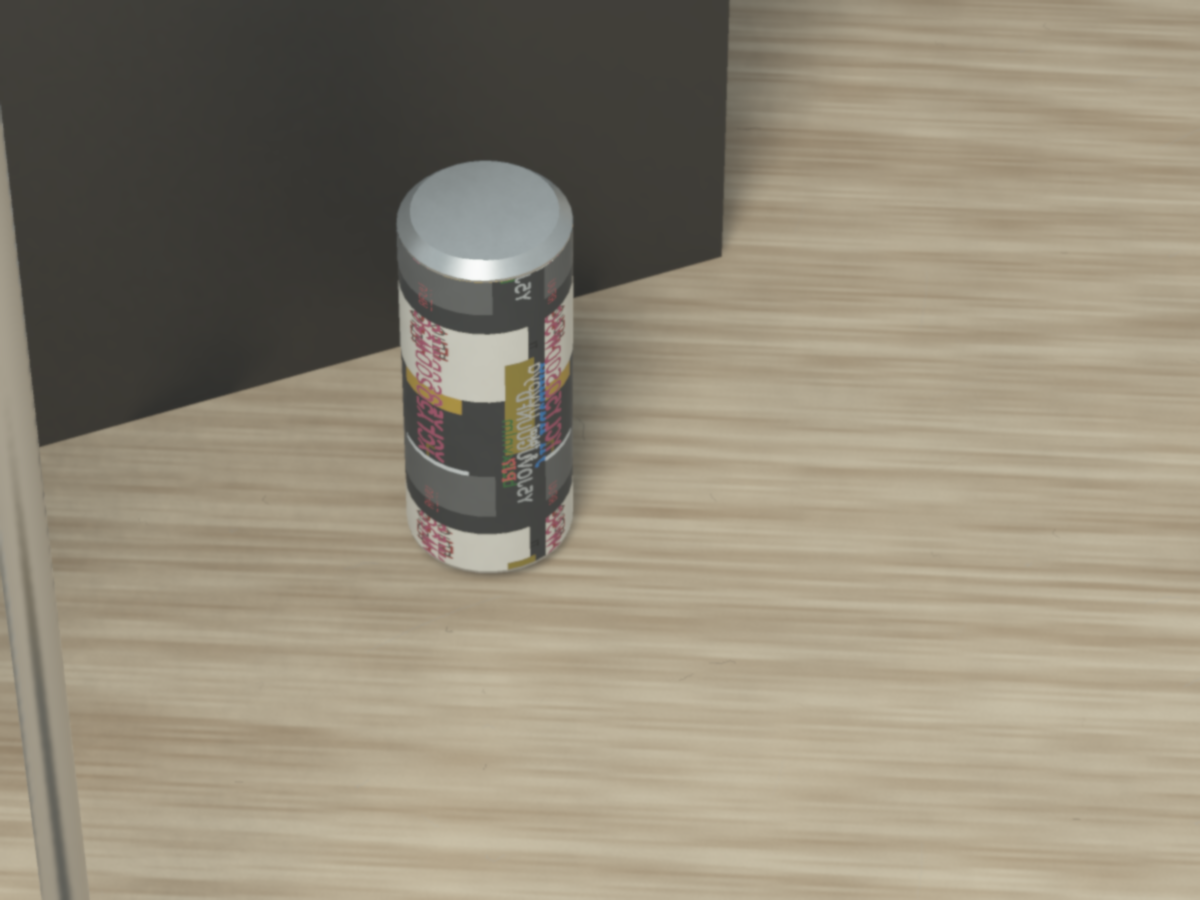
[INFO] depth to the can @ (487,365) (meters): 1.42
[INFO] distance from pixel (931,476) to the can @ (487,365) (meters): 0.18
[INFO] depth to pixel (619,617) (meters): 1.48
